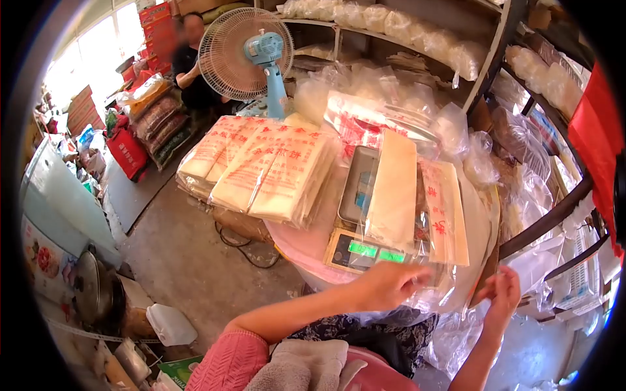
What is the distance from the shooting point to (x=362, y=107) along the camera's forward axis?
2.222 feet

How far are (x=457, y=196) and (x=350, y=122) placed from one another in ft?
1.445

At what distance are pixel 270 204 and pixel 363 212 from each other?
0.653 ft

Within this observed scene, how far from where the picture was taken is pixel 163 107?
101.5 centimetres

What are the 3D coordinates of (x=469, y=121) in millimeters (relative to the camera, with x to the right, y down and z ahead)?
(970, -519, 1014)

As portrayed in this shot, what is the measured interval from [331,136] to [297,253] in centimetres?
34.8

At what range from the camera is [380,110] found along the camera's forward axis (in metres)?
0.682

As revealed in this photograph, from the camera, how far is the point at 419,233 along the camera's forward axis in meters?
0.396

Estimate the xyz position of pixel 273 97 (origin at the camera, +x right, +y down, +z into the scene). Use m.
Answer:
(-0.197, -0.389, 0.688)

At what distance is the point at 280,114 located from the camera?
0.738 metres

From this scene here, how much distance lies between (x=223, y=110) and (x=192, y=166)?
1.245 metres

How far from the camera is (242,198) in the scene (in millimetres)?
422

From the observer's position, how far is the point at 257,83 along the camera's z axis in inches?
27.41

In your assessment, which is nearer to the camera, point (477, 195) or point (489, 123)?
point (477, 195)

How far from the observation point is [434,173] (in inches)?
19.20

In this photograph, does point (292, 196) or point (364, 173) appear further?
point (364, 173)

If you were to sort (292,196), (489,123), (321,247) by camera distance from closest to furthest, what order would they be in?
(292,196), (321,247), (489,123)

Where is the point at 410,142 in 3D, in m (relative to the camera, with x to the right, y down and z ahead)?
(0.241, -0.158, 0.515)

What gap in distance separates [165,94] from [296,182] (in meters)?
1.492

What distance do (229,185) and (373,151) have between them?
385 millimetres

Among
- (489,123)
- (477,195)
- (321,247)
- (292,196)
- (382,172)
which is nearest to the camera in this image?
(292,196)

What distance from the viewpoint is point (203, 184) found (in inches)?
23.99
